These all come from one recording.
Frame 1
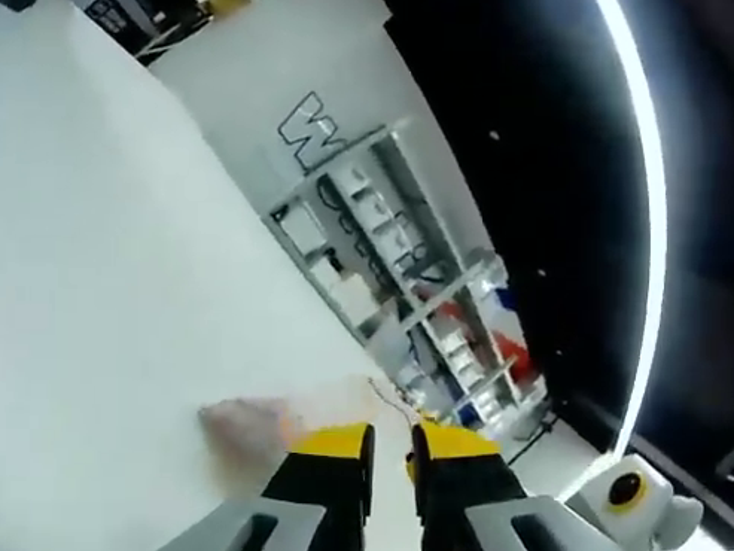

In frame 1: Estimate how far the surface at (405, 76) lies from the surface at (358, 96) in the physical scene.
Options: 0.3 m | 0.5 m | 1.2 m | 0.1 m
0.5 m
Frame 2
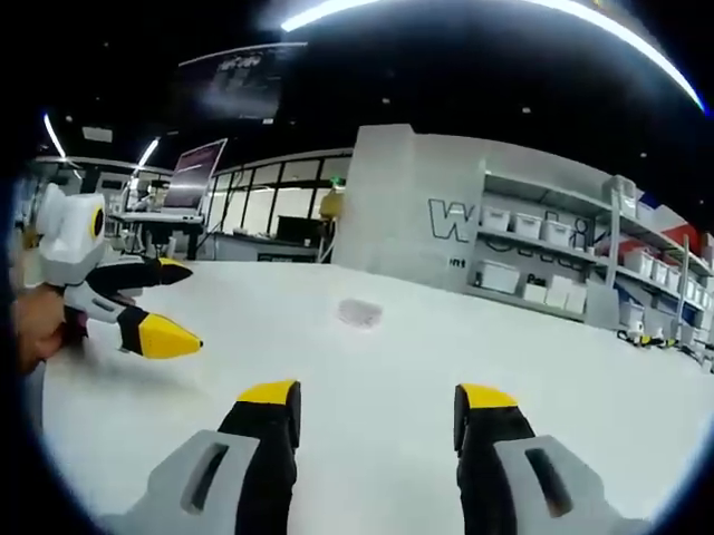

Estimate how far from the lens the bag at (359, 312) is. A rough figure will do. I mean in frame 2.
0.4 m
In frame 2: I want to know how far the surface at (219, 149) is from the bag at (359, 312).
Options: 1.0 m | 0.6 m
0.6 m
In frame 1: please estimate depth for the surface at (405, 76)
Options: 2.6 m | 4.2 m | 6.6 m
2.6 m
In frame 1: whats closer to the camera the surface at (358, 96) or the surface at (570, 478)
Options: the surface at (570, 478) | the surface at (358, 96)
the surface at (358, 96)
